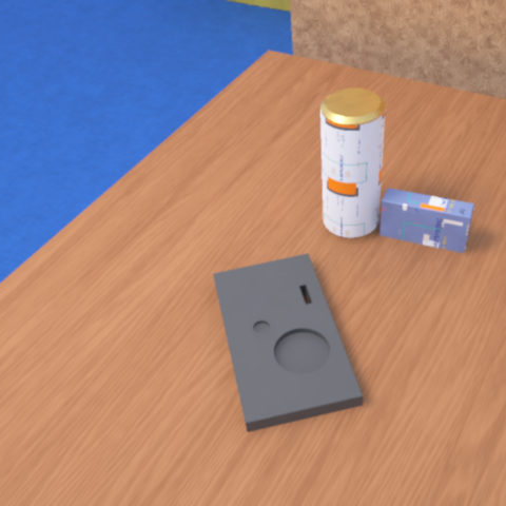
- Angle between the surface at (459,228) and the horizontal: 90 degrees
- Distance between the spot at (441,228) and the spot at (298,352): 18cm
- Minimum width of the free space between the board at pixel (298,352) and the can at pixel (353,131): 4cm
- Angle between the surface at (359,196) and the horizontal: 90 degrees
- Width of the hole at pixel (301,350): 4cm
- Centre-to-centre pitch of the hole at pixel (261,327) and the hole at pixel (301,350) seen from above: 4cm
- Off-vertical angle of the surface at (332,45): 0 degrees
